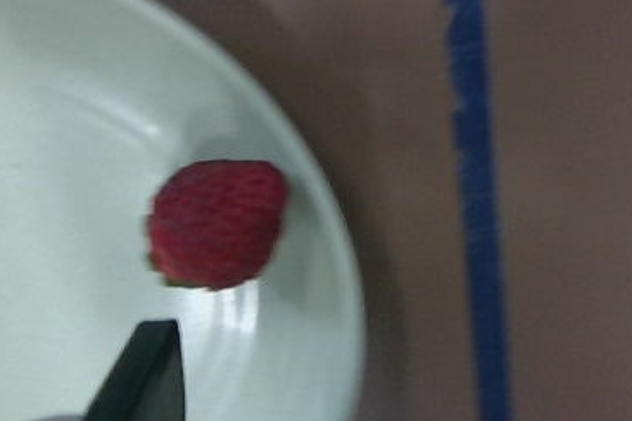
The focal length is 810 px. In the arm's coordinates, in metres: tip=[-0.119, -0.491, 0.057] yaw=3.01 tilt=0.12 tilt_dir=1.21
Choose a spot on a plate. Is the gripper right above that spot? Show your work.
Plate: at (2, 100)
Where the gripper would land: (418, 225)
Gap right in the picture ≈ -0.102 m
Gap up in the picture ≈ 0.037 m
Picture right, in the arm's axes = (cos(yaw), sin(yaw)) = (cos(3.01), sin(3.01)) = (-0.991, 0.131)
Picture up, in the arm's axes = (-sin(yaw), cos(yaw)) = (-0.131, -0.991)
Move = gap right · picture right + gap up · picture up = -0.102 · (-0.991, 0.131) + 0.037 · (-0.131, -0.991) = (0.096, -0.050) m
Goal = tip + move = (-0.119, -0.491) + (0.096, -0.050) = (-0.023, -0.541) m
Distance to move = √(0.096² + (-0.050)²) = 0.108 m
Lined up (within 0.02 m)? 0.108 ≥ 0.02, so no
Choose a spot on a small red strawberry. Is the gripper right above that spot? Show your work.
Small red strawberry: at (214, 221)
Where the gripper would land: (418, 225)
Gap right in the picture ≈ -0.045 m
Gap up in the picture ≈ 0.014 m
Picture right, in the arm's axes = (cos(yaw), sin(yaw)) = (cos(3.01), sin(3.01)) = (-0.991, 0.131)
Picture up, in the arm's axes = (-sin(yaw), cos(yaw)) = (-0.131, -0.991)
Move = gap right · picture right + gap up · picture up = -0.045 · (-0.991, 0.131) + 0.014 · (-0.131, -0.991) = (0.043, -0.020) m
Goal = tip + move = (-0.119, -0.491) + (0.043, -0.020) = (-0.076, -0.511) m
Distance to move = √(0.043² + (-0.020)²) = 0.047 m
Lined up (within 0.02 m)? 0.047 ≥ 0.02, so no
